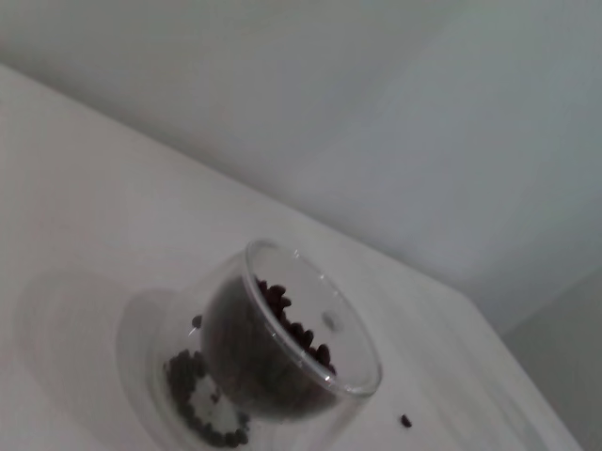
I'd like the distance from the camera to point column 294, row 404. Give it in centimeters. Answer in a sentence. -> The estimated depth of point column 294, row 404 from the camera is 24.4 cm.
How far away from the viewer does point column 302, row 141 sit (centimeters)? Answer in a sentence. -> Point column 302, row 141 has a depth from the camera of 55.5 cm.
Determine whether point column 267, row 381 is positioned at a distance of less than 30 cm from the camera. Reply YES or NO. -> YES
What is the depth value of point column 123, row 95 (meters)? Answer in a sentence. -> The distance between the lens and point column 123, row 95 is 0.439 m.
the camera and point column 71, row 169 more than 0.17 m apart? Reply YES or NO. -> YES
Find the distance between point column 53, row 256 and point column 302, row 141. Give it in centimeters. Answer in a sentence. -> The direct distance between point column 53, row 256 and point column 302, row 141 works out to 31.8 cm.
